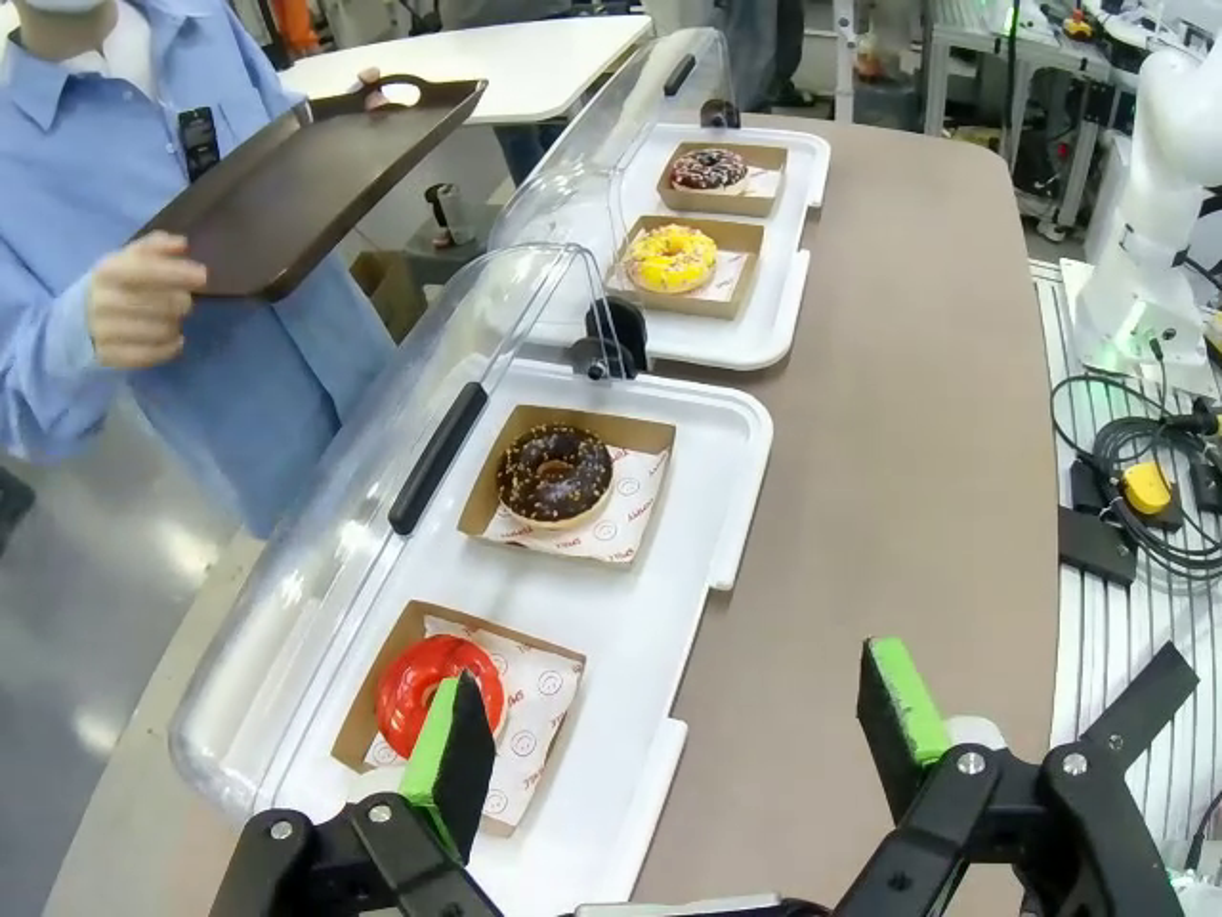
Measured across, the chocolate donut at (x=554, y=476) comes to 4 in.
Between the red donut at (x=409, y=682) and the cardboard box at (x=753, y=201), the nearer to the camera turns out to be the red donut.
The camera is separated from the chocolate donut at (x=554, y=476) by 21 in.
